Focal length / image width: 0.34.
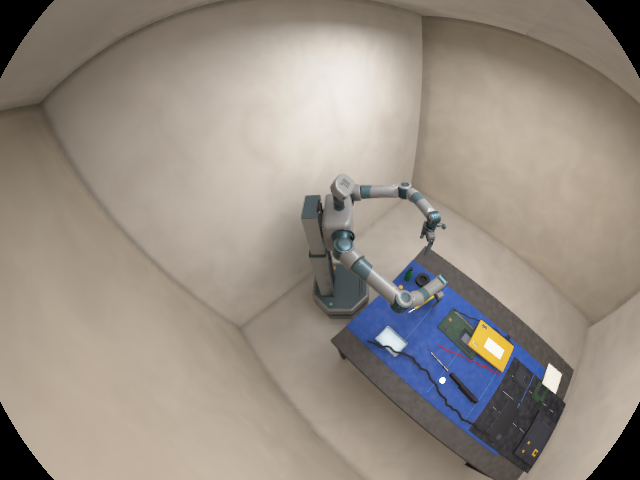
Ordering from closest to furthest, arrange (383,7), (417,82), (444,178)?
1. (383,7)
2. (417,82)
3. (444,178)

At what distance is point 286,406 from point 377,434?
33.80 inches

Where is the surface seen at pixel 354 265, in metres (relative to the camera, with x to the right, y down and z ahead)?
(0.177, 0.131, 1.097)

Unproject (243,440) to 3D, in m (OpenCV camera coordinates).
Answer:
(-0.339, 0.888, 0.619)

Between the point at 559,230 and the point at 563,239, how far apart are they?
0.454 ft

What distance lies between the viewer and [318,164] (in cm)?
165.6

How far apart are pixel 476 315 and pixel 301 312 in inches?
65.96

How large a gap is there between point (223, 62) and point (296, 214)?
4.248ft

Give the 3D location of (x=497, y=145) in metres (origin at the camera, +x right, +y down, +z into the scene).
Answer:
(1.982, -1.055, 1.672)

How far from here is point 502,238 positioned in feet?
7.329

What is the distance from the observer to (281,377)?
1.783 meters

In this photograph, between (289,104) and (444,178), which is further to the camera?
(444,178)

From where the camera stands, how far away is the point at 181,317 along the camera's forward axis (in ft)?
3.500

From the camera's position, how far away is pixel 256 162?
4.251 ft

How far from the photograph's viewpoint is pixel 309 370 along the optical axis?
5.922 ft

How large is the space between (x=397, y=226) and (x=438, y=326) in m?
1.743

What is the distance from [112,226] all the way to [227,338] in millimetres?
1268

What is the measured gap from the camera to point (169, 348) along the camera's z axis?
0.724 metres

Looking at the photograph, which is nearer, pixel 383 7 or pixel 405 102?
pixel 383 7

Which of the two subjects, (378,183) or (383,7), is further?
(378,183)

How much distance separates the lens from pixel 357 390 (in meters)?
1.621

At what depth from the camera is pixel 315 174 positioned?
1.698 m

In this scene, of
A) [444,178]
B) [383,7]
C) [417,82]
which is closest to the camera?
[383,7]
